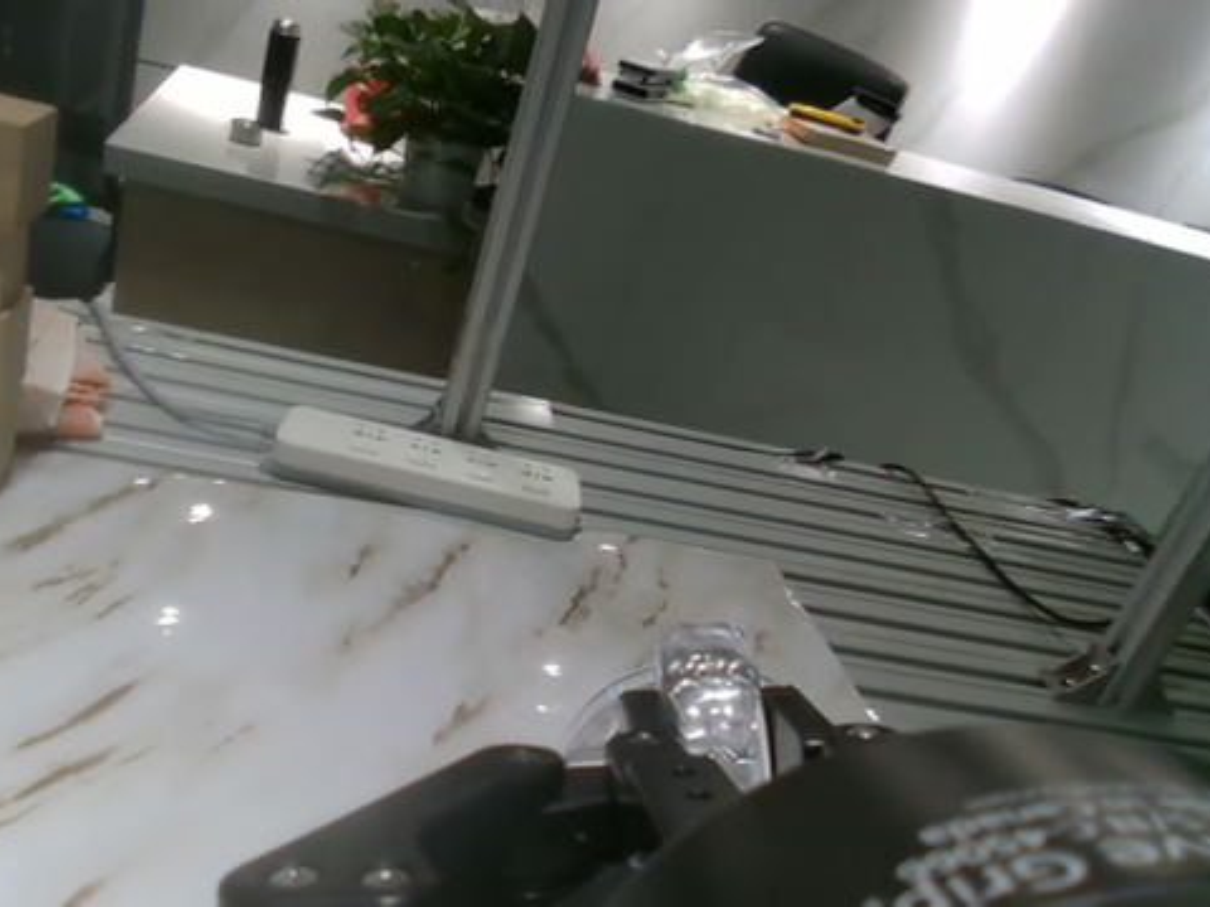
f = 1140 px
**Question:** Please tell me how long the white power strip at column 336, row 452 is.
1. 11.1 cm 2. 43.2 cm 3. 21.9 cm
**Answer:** 3

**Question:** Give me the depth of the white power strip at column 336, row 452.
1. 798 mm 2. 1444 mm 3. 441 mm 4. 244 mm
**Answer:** 1

